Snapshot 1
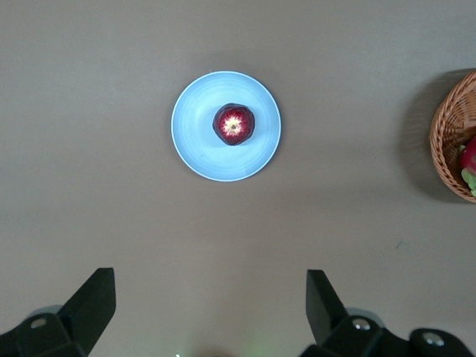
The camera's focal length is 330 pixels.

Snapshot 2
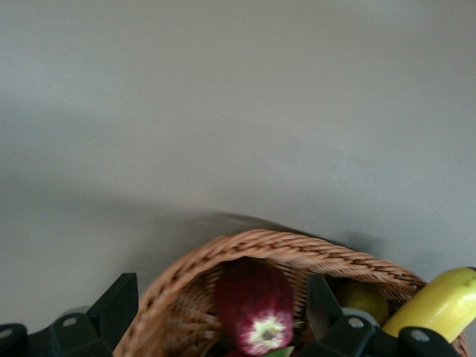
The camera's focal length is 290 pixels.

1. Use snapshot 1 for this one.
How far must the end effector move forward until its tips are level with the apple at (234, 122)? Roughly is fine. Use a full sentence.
Measured along the approach axis, the fingertips are short of the apple at (234, 122) by 37 centimetres.
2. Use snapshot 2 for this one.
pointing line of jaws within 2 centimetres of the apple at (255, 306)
no
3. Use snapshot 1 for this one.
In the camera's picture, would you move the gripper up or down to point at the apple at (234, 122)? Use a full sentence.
The gripper, to aim squarely at the apple at (234, 122), must move in the image up.
